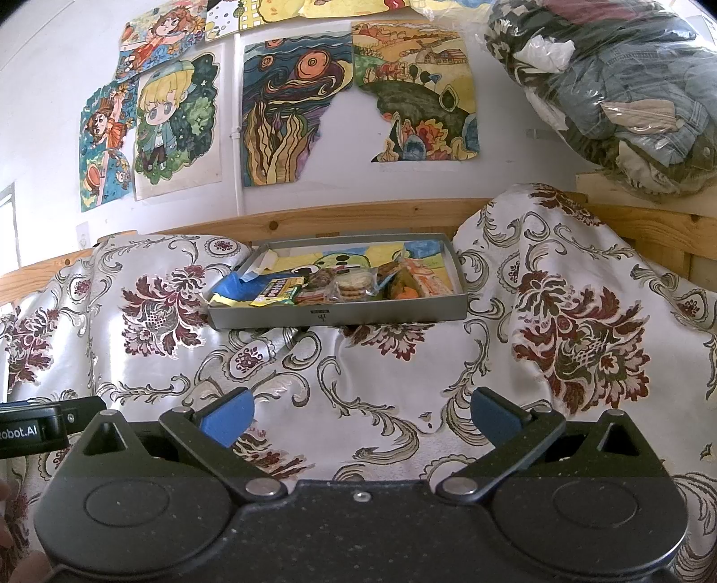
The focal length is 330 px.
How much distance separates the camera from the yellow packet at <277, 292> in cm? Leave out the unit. 43.0
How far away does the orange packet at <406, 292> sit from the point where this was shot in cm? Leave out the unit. 42.2
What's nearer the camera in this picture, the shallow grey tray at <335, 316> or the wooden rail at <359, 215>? shallow grey tray
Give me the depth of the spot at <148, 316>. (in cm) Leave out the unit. 42.6
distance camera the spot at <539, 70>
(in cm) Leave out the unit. 39.2
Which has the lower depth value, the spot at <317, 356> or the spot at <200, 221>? spot at <317, 356>
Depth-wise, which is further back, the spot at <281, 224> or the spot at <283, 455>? spot at <281, 224>
